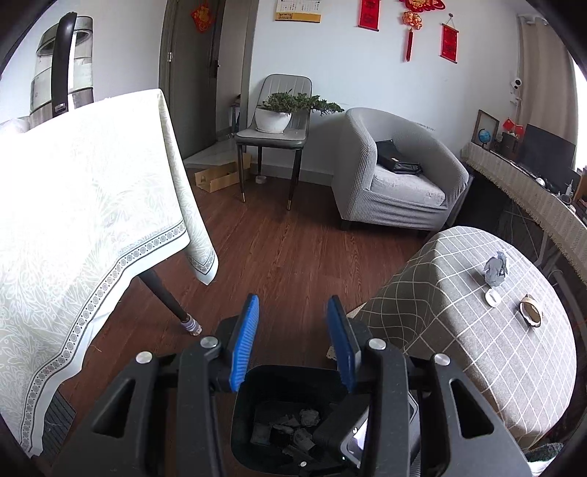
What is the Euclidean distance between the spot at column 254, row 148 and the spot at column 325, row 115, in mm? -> About 598 mm, straight-line.
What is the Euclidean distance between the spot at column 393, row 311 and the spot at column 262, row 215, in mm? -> About 1013 mm, straight-line.
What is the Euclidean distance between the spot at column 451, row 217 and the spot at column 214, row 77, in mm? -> About 2756 mm, straight-line.
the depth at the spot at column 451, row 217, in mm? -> Approximately 1423 mm.
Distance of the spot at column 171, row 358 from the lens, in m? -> Depth: 0.072 m.
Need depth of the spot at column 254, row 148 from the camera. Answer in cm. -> Maybe 162.3 cm.
